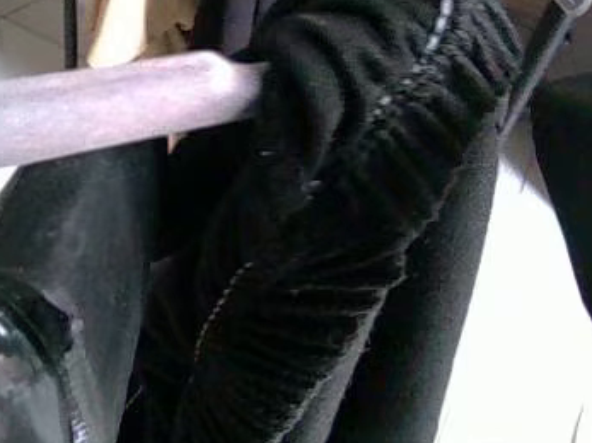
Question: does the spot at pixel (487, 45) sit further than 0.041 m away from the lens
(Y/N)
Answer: Y

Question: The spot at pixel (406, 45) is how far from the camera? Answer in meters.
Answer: Close to 0.082 m.

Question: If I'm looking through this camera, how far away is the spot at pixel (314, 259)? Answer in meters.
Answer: Its depth is about 0.085 m.

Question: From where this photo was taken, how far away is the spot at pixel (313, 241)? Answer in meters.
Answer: I'd estimate 0.083 m.

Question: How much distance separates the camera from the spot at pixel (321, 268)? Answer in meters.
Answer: Somewhere near 0.087 m.

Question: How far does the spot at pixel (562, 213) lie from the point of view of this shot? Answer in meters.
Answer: Depth: 0.094 m.

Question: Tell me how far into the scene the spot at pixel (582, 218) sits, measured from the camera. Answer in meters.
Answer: It's about 0.090 m away.

